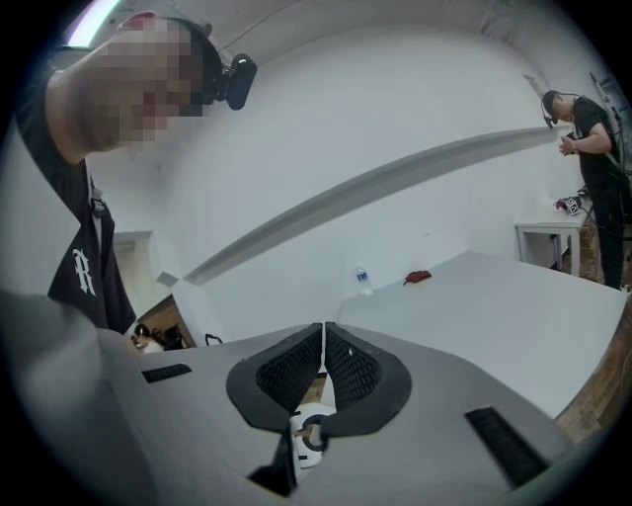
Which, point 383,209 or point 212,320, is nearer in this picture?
point 383,209

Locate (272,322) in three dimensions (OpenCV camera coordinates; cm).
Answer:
(-37.2, 59.1, 113.7)

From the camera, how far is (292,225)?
96.7cm

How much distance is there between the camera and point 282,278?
1.047 m

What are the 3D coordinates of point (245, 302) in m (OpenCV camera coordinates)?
(-0.605, 0.436, 1.152)

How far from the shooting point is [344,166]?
742 millimetres

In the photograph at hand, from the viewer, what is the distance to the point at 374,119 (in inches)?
26.24

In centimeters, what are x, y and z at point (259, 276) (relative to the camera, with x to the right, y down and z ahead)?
(-43.8, 18.9, 108.0)

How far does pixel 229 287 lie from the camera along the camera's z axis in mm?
1156

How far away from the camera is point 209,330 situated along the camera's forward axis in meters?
1.341

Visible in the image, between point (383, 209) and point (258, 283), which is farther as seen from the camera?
point (258, 283)

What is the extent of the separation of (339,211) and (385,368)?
0.908 metres

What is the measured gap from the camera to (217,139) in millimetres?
856

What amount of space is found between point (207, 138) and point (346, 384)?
1555mm

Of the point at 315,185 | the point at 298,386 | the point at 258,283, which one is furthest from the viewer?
the point at 258,283

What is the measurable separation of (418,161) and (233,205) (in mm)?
1213

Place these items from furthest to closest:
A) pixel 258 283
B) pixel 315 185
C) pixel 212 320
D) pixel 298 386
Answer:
pixel 212 320 > pixel 258 283 > pixel 315 185 > pixel 298 386

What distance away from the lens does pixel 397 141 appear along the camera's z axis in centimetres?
66.4

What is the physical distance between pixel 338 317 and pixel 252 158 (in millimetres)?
1235

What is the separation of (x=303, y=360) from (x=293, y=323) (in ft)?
3.778

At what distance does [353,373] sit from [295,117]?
44.87 inches

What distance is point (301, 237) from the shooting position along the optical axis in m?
0.972
